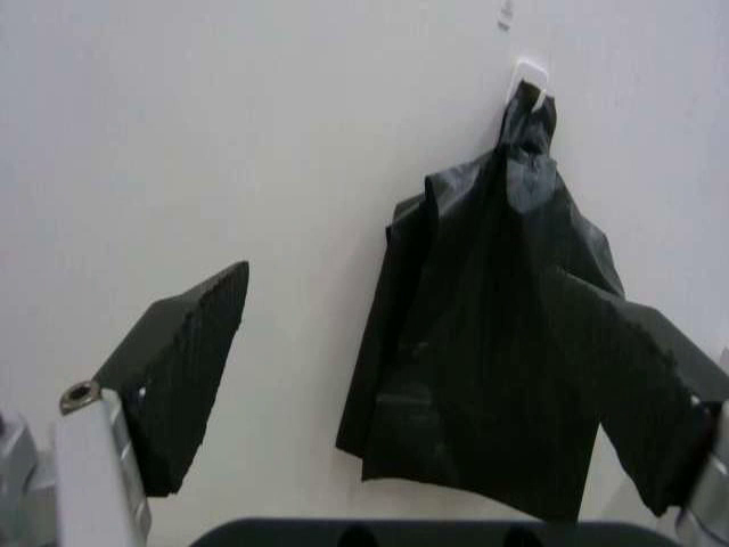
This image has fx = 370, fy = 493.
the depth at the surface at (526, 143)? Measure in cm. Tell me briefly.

Maybe 45.9 cm.

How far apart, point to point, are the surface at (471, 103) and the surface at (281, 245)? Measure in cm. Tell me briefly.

Roughly 28.2 cm.

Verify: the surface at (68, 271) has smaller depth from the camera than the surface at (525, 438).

Yes.

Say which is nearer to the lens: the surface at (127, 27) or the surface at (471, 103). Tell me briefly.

The surface at (127, 27) is closest.

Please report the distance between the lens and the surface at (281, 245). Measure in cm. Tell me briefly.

Approximately 47.0 cm.

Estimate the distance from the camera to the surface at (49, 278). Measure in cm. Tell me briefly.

42.2 cm from the camera.

